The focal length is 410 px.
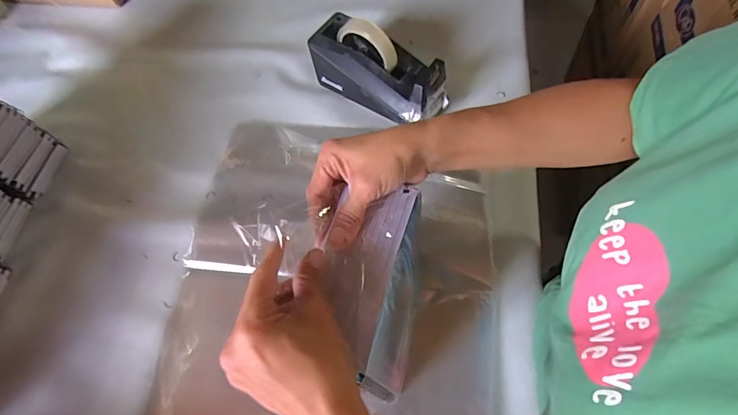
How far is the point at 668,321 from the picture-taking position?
0.664 feet

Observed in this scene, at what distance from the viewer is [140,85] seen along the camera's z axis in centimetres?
69.8

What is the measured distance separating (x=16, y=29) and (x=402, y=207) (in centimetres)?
92.1

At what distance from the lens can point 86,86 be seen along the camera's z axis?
2.307 ft

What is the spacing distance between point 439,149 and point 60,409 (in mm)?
514

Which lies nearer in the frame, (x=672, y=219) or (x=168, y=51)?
(x=672, y=219)

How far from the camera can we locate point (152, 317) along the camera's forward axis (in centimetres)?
51.3

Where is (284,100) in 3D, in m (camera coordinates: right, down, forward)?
(-0.137, -0.174, 0.656)

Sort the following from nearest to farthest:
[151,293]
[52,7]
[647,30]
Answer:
[151,293] → [52,7] → [647,30]

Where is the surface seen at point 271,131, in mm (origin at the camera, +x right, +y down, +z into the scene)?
(-148, -115, 617)

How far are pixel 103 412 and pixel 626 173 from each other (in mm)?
568

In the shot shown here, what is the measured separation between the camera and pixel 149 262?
547 mm

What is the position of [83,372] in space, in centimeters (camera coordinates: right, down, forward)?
(-33.8, 19.5, 48.7)

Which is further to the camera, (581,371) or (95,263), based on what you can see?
(95,263)

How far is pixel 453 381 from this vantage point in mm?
454

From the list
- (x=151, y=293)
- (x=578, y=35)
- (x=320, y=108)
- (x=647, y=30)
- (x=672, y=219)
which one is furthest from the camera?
(x=578, y=35)

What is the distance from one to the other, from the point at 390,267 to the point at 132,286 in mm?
395

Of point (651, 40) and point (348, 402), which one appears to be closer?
point (348, 402)

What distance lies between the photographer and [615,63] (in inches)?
42.50

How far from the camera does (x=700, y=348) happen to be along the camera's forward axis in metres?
0.179

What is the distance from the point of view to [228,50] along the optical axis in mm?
703

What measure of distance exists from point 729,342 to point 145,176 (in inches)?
26.10

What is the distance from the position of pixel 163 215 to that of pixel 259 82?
0.262 m
